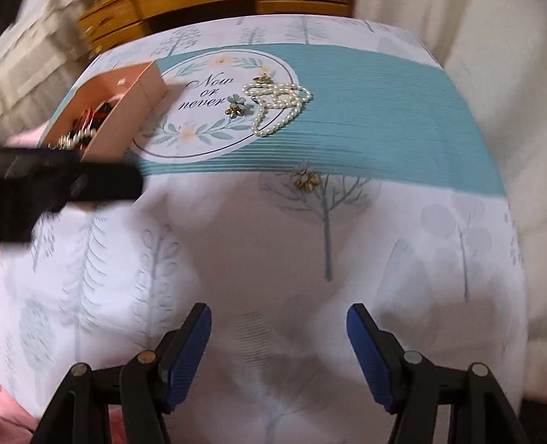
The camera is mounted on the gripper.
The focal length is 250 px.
- distance the small flower earring at x=236, y=106 to the peach box at x=132, y=95: 11 cm
- point x=336, y=146 observed depth: 21 cm
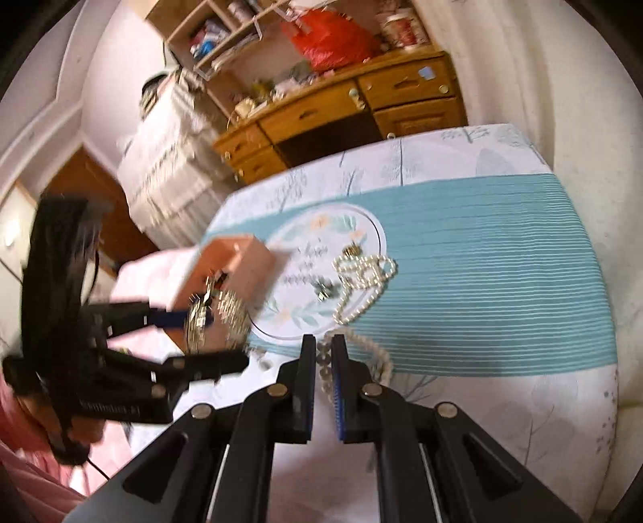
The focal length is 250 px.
- distance point x=349, y=178 to point x=252, y=270: 20 cm
- point x=460, y=231 observed depth: 22 cm
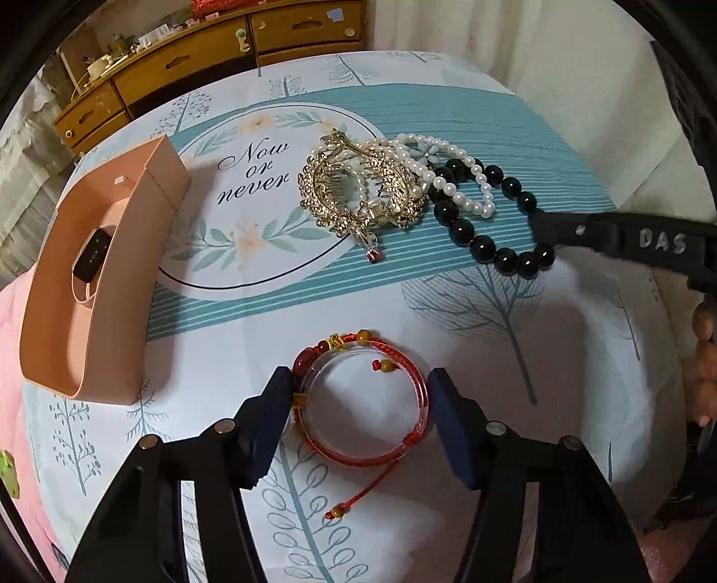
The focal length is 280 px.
- distance the gold hair comb at x=359, y=191 to the patterned tablecloth at x=493, y=117: 19 cm
- the patterned tablecloth at x=493, y=117 observed depth: 21 cm
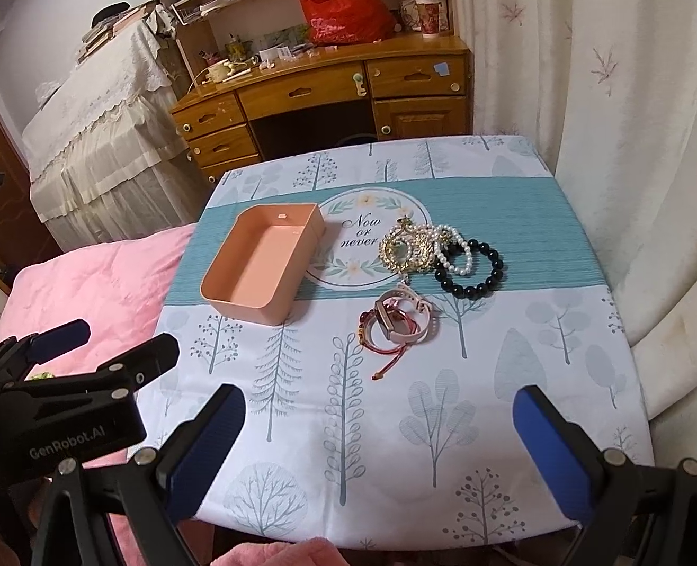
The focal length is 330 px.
- distance point x=284, y=142 to the empty pink box at x=265, y=265: 112 cm
- the empty pink box at x=265, y=265 observed depth: 48 cm
